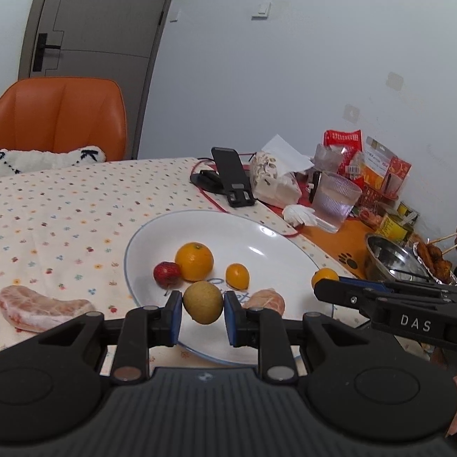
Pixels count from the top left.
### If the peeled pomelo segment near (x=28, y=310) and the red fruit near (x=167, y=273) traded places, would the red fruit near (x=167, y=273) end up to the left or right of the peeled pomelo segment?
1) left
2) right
1)

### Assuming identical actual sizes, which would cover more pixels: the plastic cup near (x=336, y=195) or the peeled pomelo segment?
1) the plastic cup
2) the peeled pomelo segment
2)

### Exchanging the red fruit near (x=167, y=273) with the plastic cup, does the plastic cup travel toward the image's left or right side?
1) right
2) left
2)

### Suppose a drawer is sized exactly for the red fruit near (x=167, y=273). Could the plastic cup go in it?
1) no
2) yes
1)

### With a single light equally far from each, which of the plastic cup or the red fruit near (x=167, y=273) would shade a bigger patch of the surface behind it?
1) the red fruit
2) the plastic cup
2)

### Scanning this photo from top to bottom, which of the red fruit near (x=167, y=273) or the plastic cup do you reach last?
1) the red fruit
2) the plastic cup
1)

